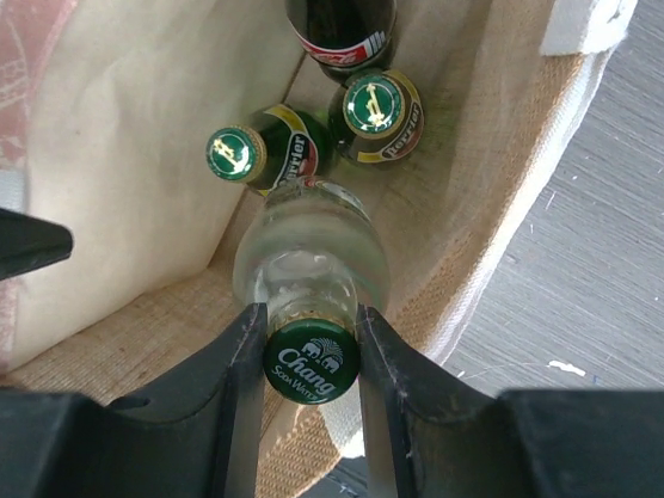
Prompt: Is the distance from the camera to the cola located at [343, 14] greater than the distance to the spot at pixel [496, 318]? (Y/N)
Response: N.

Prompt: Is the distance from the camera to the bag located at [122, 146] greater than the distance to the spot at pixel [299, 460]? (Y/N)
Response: Y.

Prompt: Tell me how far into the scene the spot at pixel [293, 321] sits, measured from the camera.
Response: 12 centimeters.

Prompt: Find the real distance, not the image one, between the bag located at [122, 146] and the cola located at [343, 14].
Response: 13 centimeters.

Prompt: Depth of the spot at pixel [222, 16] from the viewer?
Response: 27 centimeters.

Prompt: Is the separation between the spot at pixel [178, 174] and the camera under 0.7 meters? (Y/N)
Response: Y.

